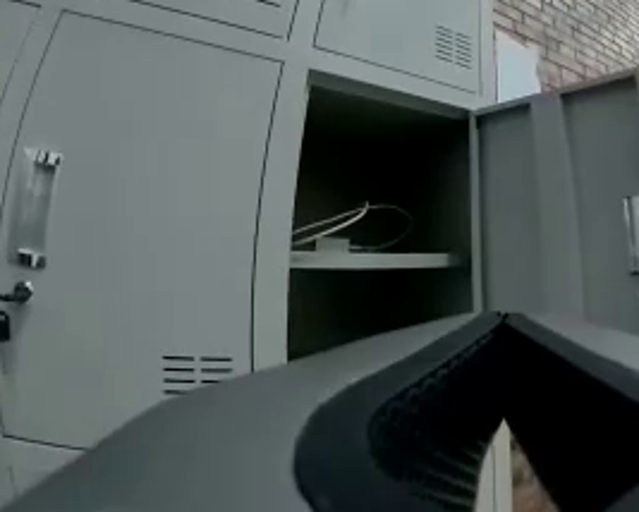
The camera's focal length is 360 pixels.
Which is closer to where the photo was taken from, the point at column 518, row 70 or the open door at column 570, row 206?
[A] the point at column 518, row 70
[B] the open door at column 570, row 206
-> [B] the open door at column 570, row 206
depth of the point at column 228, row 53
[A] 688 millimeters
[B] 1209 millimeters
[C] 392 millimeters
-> [C] 392 millimeters
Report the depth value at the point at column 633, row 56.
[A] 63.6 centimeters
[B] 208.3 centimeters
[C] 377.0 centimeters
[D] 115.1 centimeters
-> [D] 115.1 centimeters
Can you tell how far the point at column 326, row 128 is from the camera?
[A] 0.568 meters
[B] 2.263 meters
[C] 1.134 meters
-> [A] 0.568 meters
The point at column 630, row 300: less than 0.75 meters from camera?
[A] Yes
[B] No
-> [A] Yes
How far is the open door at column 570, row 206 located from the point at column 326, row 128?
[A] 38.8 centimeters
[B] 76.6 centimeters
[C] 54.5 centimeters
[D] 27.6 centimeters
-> [A] 38.8 centimeters
